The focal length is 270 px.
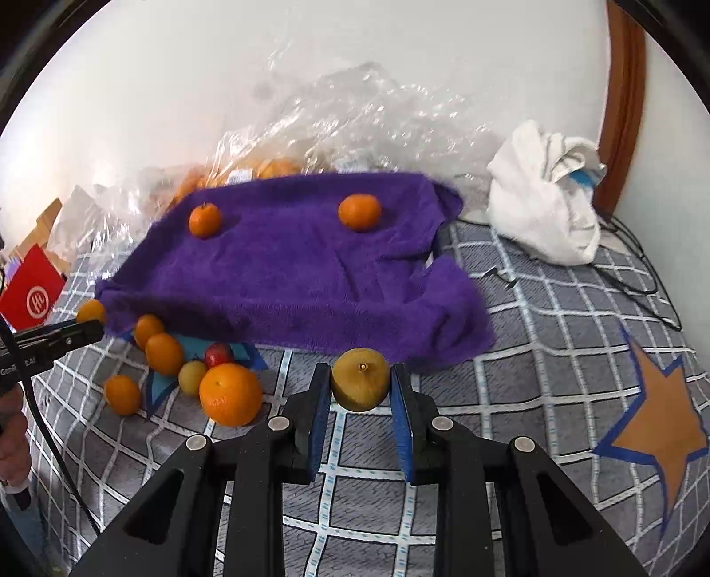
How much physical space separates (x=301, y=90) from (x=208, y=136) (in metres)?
0.199

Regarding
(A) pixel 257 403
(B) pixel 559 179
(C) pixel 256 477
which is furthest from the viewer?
(B) pixel 559 179

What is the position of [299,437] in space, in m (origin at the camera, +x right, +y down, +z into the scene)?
(-0.018, 0.040, 0.073)

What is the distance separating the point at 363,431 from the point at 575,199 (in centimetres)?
30.9

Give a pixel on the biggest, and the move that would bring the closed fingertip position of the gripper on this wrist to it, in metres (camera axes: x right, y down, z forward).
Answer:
(231, 395), offset (-0.074, 0.016, 0.006)

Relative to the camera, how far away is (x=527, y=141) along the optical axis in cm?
22.0

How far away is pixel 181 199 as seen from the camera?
308 mm

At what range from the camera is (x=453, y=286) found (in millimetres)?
160

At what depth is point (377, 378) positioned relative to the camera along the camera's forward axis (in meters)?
0.110

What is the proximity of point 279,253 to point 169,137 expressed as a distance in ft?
1.410

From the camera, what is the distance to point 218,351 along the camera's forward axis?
164mm

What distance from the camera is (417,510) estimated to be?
0.359 ft

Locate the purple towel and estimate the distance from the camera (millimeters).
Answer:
[289, 266], 236 millimeters

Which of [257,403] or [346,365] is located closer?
[346,365]

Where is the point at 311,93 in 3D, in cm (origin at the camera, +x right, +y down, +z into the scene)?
(-7.4, -31.1, 31.7)

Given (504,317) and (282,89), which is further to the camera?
(282,89)

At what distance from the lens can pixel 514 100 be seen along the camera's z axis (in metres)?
0.294

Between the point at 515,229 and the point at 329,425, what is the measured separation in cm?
22.5

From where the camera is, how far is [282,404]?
15.8 centimetres
